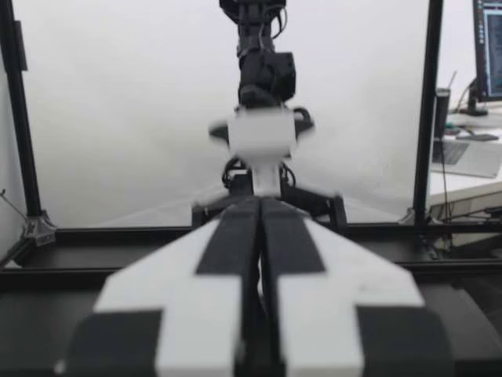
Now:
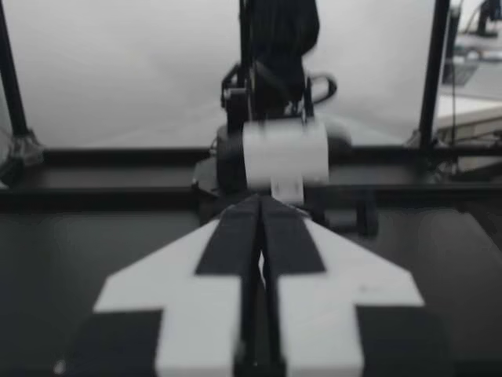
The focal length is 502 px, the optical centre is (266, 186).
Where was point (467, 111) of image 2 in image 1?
[459, 189]
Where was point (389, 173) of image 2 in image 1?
[386, 250]
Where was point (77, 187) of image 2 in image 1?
[87, 266]
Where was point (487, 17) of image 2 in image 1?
[476, 98]
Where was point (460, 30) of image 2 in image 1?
[451, 109]
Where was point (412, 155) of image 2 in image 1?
[408, 233]
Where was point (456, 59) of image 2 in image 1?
[446, 137]
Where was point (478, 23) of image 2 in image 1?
[468, 102]
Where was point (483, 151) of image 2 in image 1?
[475, 227]
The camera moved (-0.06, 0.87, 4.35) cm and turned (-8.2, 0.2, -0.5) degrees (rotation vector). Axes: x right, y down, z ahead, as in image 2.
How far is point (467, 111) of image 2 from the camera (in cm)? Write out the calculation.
Match in image 1: (459, 189)
Lens distortion: small
Corrected for the turn = (459, 189) rotated by (8.2, -0.2, 0.5) degrees = (459, 118)
Shift in x = 459 - 467 = -8 px, too small to triangulate
Estimated depth ≈ 105.5 cm
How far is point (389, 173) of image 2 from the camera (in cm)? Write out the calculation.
Match in image 1: (386, 250)
Lens distortion: small
Corrected for the turn = (386, 250) rotated by (8.2, -0.2, 0.5) degrees = (383, 179)
Shift in x = 383 - 389 = -6 px, too small to triangulate
Estimated depth ≈ 83.1 cm
